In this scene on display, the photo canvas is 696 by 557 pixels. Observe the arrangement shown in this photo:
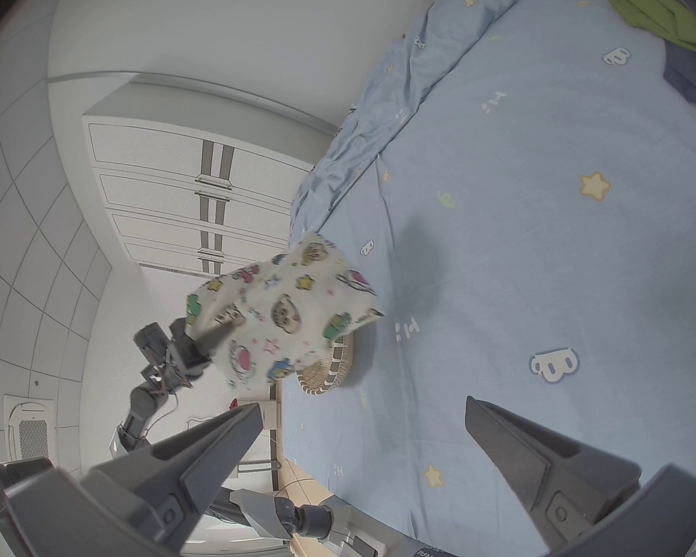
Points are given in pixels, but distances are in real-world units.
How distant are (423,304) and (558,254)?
0.687 ft

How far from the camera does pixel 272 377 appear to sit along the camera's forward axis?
0.991 ft

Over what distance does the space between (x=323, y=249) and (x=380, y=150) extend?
1.436 feet

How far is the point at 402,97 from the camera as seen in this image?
478 mm

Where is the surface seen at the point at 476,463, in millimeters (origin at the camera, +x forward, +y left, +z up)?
(192, -158, -227)

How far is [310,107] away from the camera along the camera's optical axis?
1322 mm

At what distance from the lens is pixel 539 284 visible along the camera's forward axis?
0.196 m

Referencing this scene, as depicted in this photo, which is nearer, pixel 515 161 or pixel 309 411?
pixel 515 161

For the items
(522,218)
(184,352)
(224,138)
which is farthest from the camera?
(224,138)

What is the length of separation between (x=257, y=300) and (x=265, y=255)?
1.745 metres

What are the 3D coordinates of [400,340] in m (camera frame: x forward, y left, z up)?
(0.371, -0.093, -0.108)

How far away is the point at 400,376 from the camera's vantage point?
0.351 metres

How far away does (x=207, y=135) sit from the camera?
964 millimetres

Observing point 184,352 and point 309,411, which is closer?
point 184,352

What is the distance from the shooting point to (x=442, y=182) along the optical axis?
1.190ft

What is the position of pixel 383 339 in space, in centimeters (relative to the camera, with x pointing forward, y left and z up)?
(41.3, -6.9, -11.8)

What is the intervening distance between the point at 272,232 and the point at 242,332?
1.517 meters

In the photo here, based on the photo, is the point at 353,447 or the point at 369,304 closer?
the point at 369,304

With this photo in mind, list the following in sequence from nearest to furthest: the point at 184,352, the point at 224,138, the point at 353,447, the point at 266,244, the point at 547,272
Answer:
the point at 547,272
the point at 184,352
the point at 353,447
the point at 224,138
the point at 266,244

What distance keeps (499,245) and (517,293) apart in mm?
70

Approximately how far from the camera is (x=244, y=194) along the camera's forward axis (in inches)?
53.12

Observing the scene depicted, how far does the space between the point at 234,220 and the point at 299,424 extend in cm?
142.9

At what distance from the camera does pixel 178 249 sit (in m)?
1.720
